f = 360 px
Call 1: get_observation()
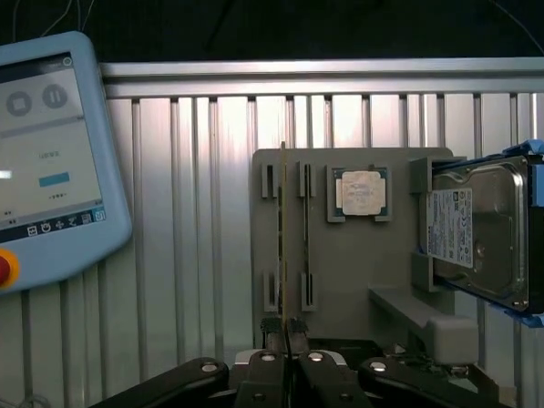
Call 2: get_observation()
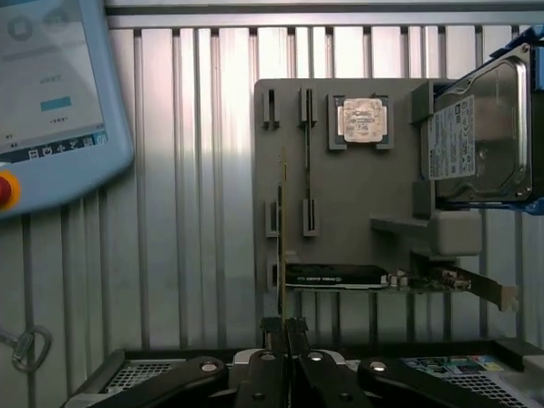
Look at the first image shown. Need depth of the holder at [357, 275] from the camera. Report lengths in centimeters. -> 36.7 cm.
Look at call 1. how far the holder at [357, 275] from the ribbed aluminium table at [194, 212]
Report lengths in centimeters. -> About 17.9 cm, straight-line.
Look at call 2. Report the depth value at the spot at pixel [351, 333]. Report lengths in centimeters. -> I'd say 37.5 cm.
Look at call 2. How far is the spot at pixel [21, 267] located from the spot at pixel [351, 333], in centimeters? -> Close to 34.8 cm.
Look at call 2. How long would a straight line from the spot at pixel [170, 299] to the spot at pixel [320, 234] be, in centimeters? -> It comes to 16.7 cm.
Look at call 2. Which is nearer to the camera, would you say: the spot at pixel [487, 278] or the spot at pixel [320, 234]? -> The spot at pixel [487, 278] is closer.
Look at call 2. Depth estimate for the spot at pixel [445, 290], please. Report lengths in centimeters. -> About 29.3 cm from the camera.
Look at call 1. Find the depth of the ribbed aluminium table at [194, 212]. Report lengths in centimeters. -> It's roughly 36.8 cm from the lens.
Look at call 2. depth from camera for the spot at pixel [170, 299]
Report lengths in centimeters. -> It's roughly 36.6 cm from the lens.
